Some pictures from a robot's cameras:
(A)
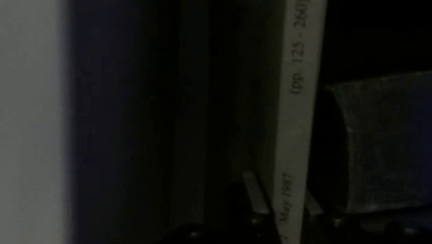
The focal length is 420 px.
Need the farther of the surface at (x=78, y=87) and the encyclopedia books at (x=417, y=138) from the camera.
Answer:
encyclopedia books at (x=417, y=138)
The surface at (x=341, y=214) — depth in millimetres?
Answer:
132
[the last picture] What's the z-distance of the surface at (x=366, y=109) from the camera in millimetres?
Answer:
146
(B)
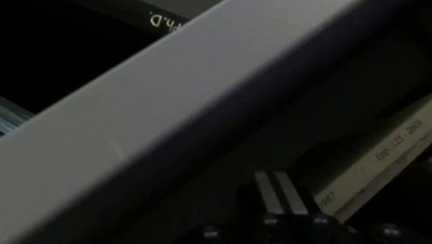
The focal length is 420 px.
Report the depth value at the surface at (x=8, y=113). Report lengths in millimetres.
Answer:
220
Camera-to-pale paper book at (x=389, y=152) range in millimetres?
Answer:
185
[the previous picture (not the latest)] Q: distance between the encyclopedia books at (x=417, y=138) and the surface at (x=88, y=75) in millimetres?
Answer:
114
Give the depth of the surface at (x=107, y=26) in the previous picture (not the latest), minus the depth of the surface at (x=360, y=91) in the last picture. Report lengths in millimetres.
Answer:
-384
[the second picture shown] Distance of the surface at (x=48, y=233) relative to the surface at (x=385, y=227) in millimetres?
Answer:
95
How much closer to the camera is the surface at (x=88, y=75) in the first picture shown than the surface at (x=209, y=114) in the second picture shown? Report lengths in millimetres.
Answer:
35
